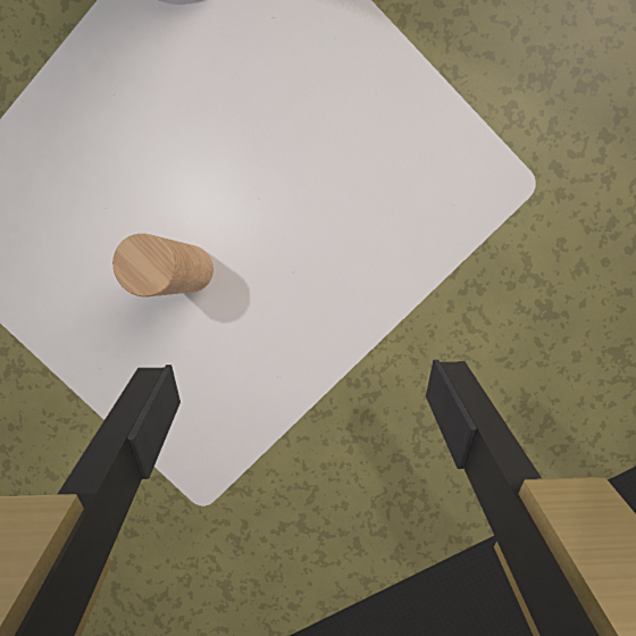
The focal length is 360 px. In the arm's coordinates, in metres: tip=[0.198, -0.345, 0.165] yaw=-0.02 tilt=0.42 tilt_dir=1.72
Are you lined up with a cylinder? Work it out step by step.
Cylinder: at (160, 266)
Spot straight below the gripper: (317, 326)
Error right in the image ≈ -0.088 m
Error up in the image ≈ 0.046 m
Image right, in the arm's axes = (cos(yaw), sin(yaw)) = (cos(-0.02), sin(-0.02)) = (1.000, -0.020)
Image up, in the arm's axes = (-sin(yaw), cos(yaw)) = (0.020, 1.000)
Move = error right × image right + error up × image up = -0.088 × (1.000, -0.020) + 0.046 × (0.020, 1.000) = (-0.087, 0.048) m
New position = tip + move = (0.198, -0.345) + (-0.087, 0.048) = (0.111, -0.297) m
Length of the move = √((-0.087)² + 0.048²) = 0.099 m
Lined up (within 0.02 m)? 0.099 ≥ 0.02, so no
